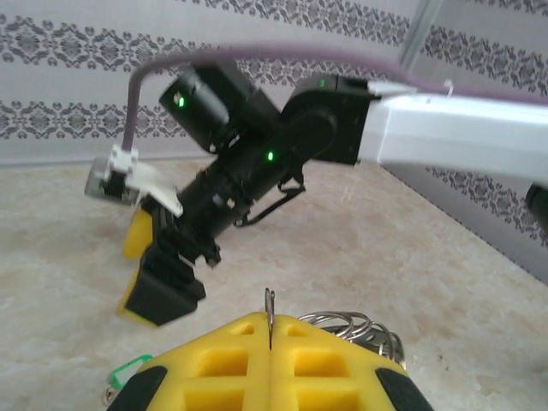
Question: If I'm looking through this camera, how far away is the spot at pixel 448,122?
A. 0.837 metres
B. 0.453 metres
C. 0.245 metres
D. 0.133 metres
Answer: C.

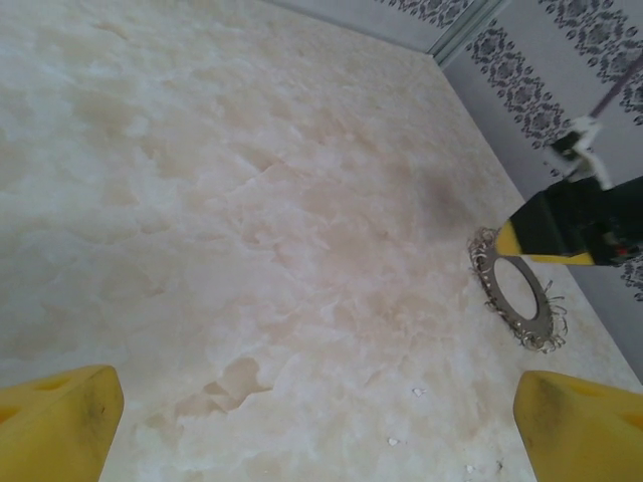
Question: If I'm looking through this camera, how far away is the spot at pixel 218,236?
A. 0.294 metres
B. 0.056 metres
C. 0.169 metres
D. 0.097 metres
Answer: A.

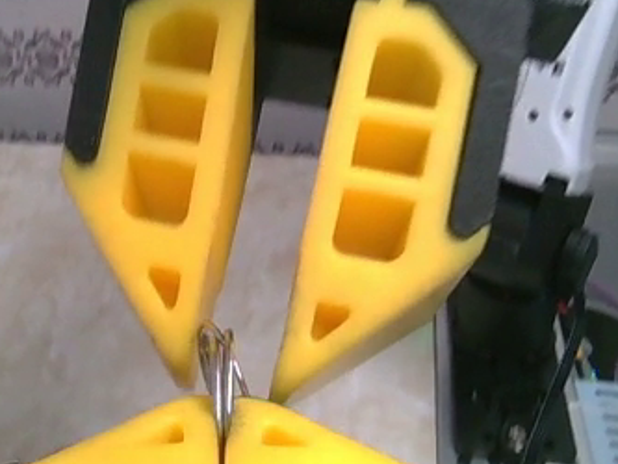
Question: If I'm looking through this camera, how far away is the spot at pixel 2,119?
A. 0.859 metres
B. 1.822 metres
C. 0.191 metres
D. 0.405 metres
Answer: A.

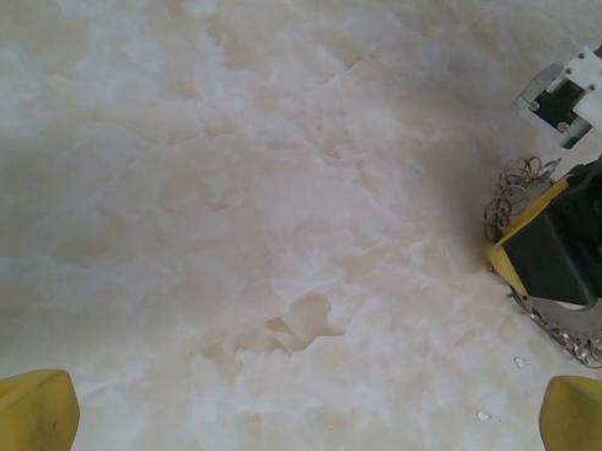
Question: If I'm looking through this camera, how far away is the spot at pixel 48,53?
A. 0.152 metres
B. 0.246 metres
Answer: B.

